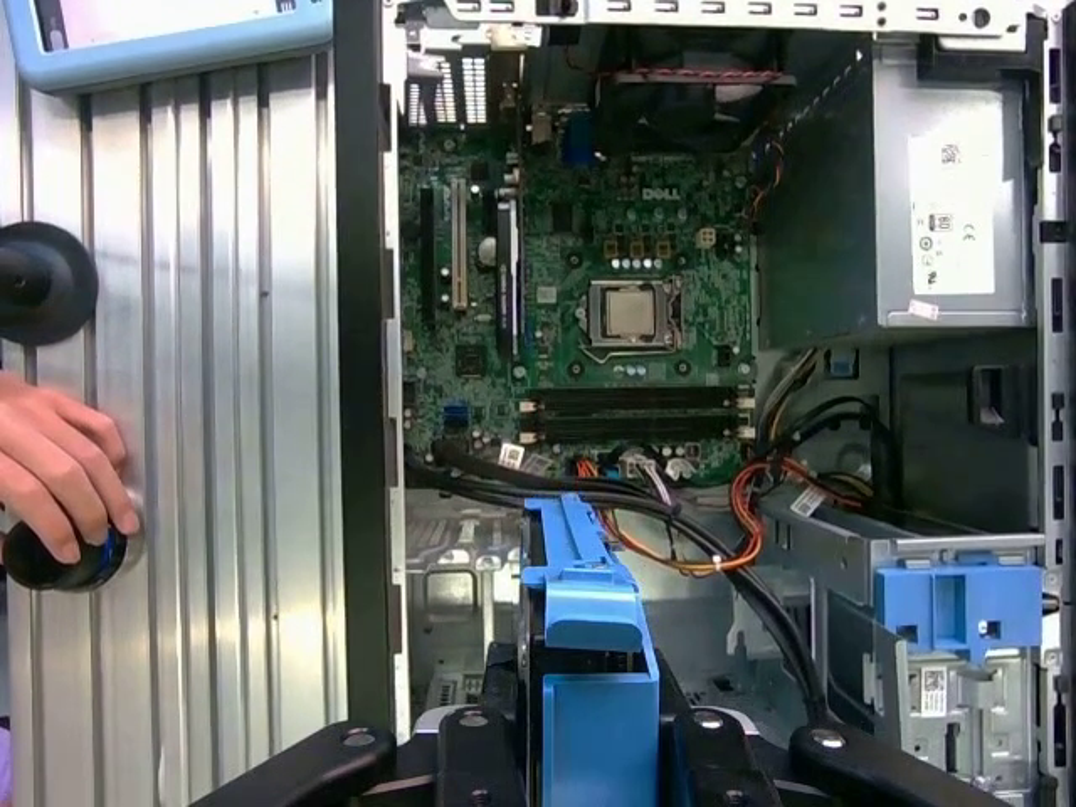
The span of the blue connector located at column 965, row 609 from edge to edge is 4.3 centimeters.
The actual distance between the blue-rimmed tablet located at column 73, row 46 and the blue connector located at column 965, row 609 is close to 61.1 centimeters.
